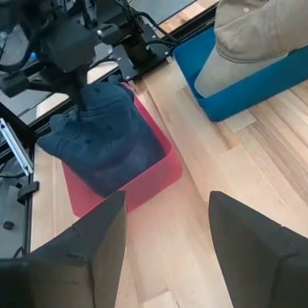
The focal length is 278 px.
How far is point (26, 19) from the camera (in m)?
0.320
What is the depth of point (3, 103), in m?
0.668
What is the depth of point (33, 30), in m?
0.324
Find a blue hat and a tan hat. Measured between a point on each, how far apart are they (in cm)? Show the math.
Blue hat: pixel (108, 137), depth ~ 44.8 cm
Tan hat: pixel (266, 30), depth ~ 38.7 cm
Offset in the image plane ~ 27.3 cm
Depth offset = 44.8 - 38.7 = 6.1 cm
Total distance = sqrt(offset in the image plane**2 + depth offset**2) = sqrt(27.3**2 + 6.1**2) = 28.0 cm
